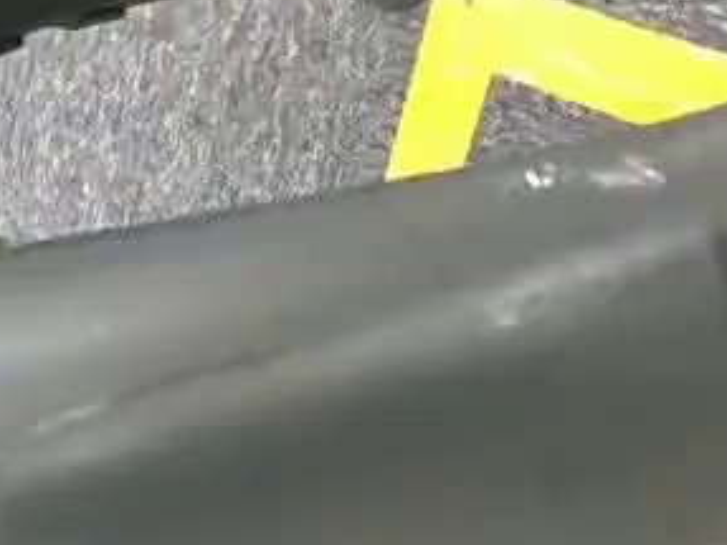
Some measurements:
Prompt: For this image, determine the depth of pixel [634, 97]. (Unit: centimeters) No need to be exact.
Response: roughly 70 cm

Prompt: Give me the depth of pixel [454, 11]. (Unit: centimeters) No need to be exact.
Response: roughly 77 cm

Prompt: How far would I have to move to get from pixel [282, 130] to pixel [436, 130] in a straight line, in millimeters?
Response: roughly 131 mm

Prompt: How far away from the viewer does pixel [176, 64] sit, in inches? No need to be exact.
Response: roughly 35 in

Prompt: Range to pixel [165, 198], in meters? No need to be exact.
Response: roughly 0.91 m

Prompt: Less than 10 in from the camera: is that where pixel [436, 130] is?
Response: no

